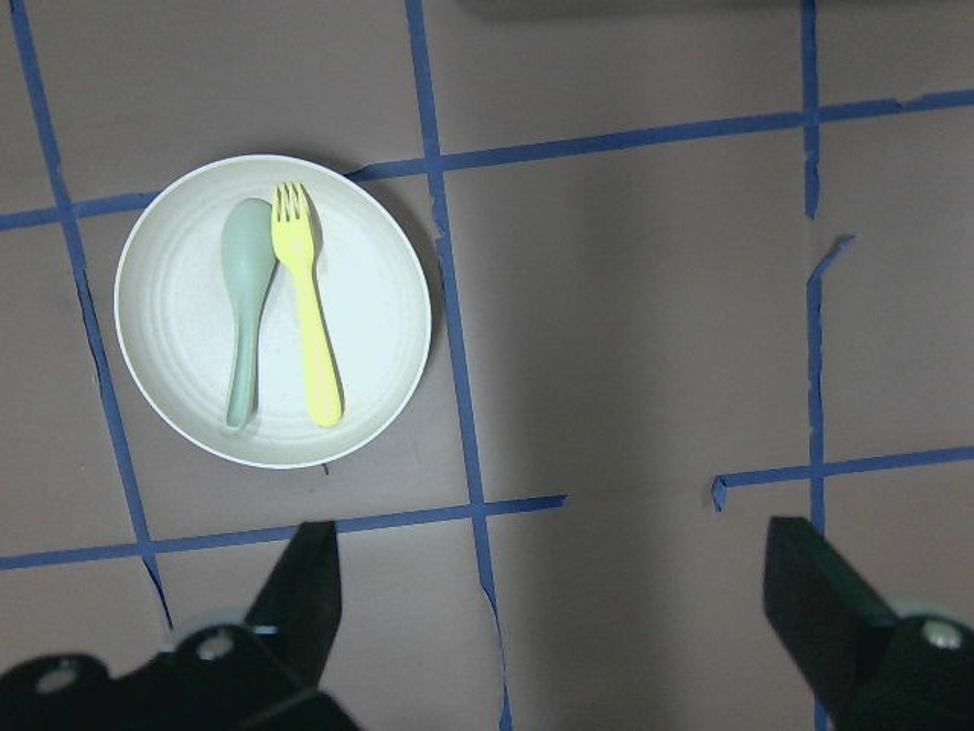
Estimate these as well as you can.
**Question:** To steer the gripper away from the grey-green spoon at (248, 258), which vertical direction in the image is correct? Format: JSON
**Answer:** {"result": "down"}

**Question:** In this image, should the gripper shift left or right to narrow the gap between itself and the fork at (292, 236)? Format: JSON
**Answer:** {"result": "left"}

**Question:** Is the straight-line distance between the gripper's fingertips and the plate at (174, 316) at most 90cm? Format: JSON
**Answer:** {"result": true}

**Question:** is the grey-green spoon at (248, 258) to the right of the robot's gripper? Format: JSON
**Answer:** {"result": false}

